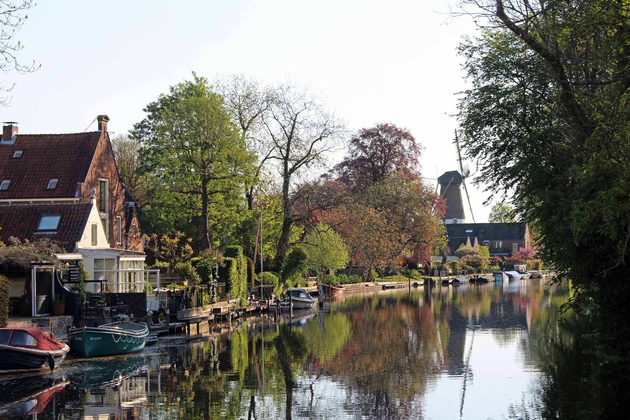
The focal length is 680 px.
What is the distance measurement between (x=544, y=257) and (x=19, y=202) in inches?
1267

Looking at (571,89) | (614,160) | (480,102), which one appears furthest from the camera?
(480,102)

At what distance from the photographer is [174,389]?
20.0 meters

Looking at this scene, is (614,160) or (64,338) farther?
(64,338)

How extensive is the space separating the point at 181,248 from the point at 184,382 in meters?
32.9

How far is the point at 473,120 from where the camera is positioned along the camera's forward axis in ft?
93.8

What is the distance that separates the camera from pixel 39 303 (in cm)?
2828

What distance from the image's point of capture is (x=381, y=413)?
16516 mm

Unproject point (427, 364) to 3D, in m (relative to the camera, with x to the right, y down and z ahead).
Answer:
(4.07, 5.58, 24.55)

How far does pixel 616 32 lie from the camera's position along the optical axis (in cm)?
1535

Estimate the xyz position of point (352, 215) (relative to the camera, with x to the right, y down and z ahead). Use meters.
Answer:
(4.00, 0.53, 71.56)

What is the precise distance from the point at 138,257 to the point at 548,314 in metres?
26.3

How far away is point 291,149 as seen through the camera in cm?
5650

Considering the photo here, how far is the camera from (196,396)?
18.9 metres

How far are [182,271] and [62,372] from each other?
1708 centimetres

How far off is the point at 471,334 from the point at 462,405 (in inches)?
658

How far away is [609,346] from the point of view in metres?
20.9

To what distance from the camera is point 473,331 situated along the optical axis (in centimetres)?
3519

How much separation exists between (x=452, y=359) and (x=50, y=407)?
14701 mm

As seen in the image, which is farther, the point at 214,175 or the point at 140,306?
the point at 214,175

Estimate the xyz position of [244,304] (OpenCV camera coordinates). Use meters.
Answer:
(-4.80, 6.46, 46.50)

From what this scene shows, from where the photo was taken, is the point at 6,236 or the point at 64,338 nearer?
the point at 64,338

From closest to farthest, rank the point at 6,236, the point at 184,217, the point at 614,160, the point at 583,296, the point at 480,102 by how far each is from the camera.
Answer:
the point at 614,160, the point at 583,296, the point at 480,102, the point at 6,236, the point at 184,217
